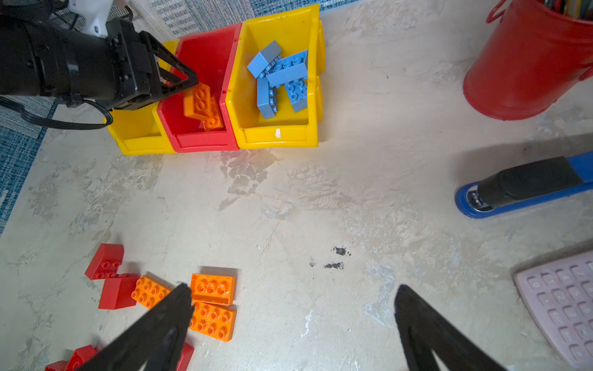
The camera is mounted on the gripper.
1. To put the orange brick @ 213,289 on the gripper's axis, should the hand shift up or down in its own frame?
Move the gripper down.
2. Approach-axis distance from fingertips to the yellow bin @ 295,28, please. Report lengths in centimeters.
31.4 cm in the pointing direction.
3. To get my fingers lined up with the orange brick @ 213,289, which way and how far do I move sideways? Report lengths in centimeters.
Best guess: 10.6 cm left.
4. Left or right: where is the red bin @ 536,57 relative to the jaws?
I'd say right.
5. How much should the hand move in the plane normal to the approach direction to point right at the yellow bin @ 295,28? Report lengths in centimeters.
It's 0.8 cm right and 13.9 cm up.
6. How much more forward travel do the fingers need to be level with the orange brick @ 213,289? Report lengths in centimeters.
Roughly 13.2 cm ahead of the tips.
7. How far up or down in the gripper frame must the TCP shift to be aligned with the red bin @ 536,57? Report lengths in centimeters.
It's 9.7 cm up in the gripper's frame.
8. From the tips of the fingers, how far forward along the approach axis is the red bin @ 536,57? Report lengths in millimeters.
The red bin @ 536,57 is 149 mm ahead.
